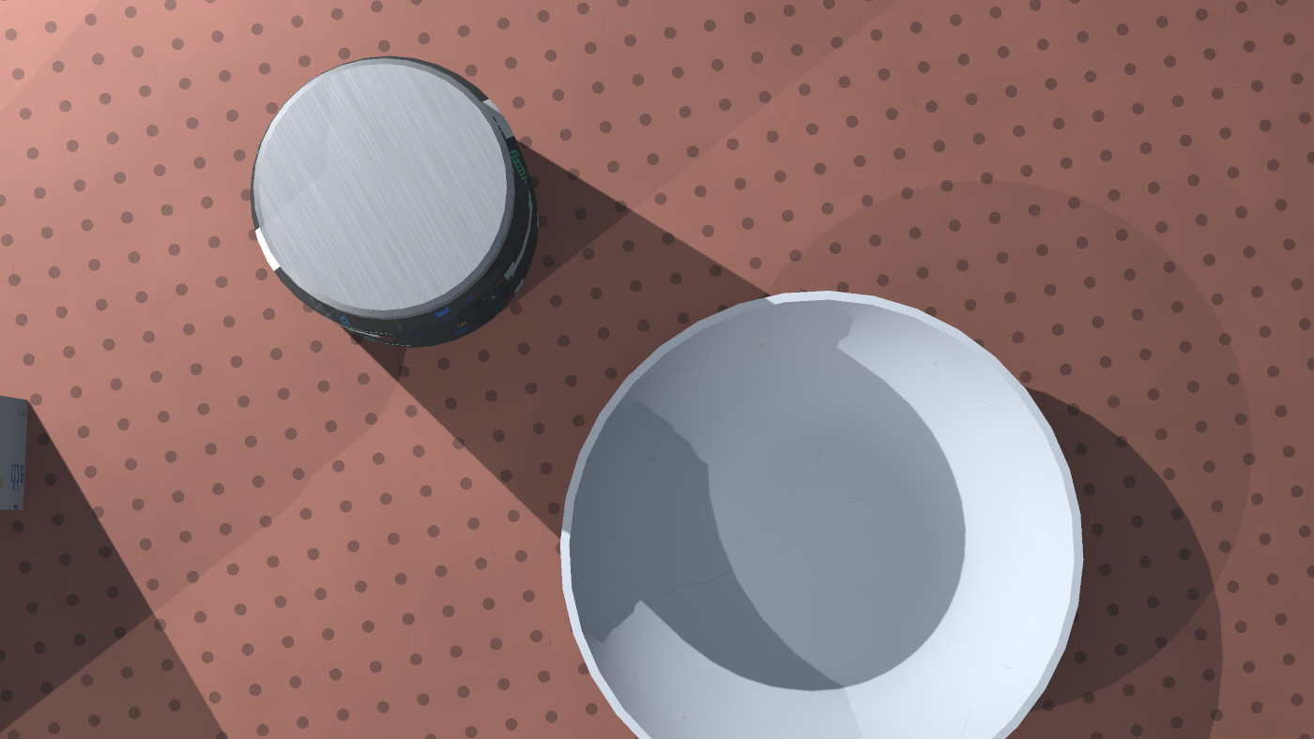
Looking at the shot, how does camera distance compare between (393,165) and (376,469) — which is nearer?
(393,165)

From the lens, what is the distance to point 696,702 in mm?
1026

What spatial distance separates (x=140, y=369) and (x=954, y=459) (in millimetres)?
281

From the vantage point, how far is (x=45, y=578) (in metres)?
1.042

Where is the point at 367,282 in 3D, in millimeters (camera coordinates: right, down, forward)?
(-88, -26, 926)

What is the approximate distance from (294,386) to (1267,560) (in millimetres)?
340

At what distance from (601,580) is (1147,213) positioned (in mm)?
227

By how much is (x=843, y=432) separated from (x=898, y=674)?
85 mm

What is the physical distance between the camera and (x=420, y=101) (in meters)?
0.928

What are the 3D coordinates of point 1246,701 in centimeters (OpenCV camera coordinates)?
(20.2, 11.4, 104.1)

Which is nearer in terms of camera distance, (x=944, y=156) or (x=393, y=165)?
(x=393, y=165)

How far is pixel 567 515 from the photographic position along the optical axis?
1009 millimetres

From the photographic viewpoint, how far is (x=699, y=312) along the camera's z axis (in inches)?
41.20

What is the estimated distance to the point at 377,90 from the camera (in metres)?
0.929

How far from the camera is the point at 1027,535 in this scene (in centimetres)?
102.5

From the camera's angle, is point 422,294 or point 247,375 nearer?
point 422,294

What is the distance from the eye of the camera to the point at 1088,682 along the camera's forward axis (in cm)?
104.1

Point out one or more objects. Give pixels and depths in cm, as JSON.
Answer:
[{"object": "bowl", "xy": [821, 531], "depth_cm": 103.9}]
